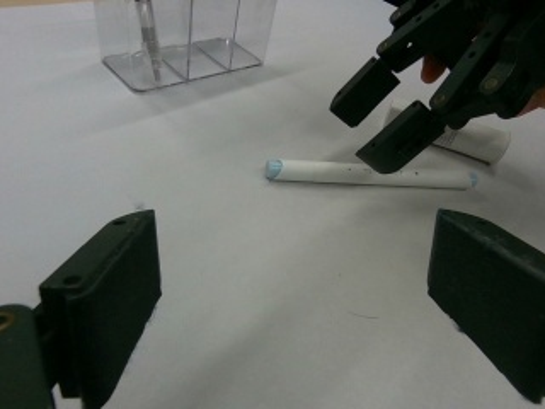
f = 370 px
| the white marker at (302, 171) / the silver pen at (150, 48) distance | 5 inches. |
